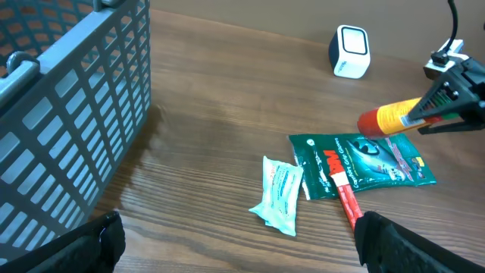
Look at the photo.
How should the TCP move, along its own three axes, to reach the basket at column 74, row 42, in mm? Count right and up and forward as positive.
(-129, 55, 129)

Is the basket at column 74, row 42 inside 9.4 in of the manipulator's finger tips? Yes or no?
Yes

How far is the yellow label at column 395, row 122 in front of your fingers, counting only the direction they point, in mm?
311

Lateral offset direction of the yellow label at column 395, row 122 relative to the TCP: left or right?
right

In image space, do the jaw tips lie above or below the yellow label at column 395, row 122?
Below

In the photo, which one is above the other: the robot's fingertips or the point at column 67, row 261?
The robot's fingertips

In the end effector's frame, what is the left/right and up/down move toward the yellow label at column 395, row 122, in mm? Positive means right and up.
(256, -87)

